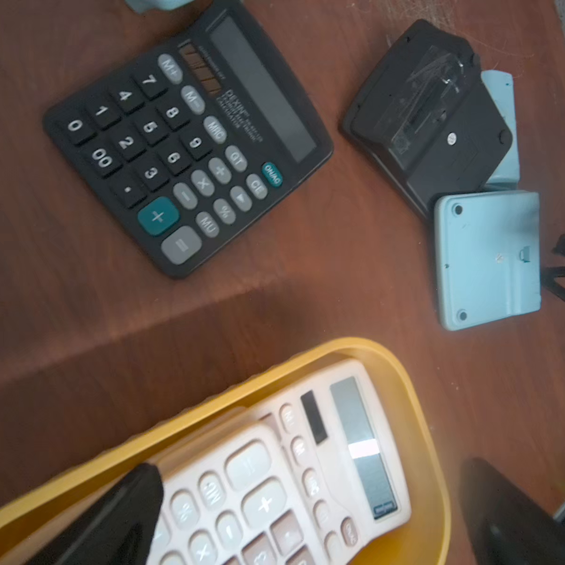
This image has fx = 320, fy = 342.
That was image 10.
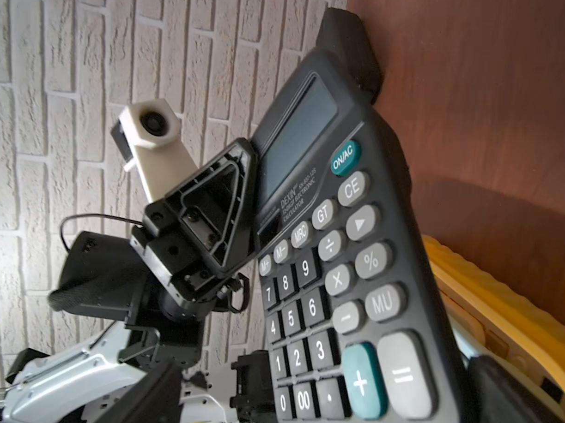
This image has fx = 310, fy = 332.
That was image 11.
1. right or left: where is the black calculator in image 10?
left
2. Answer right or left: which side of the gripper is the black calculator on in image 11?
right
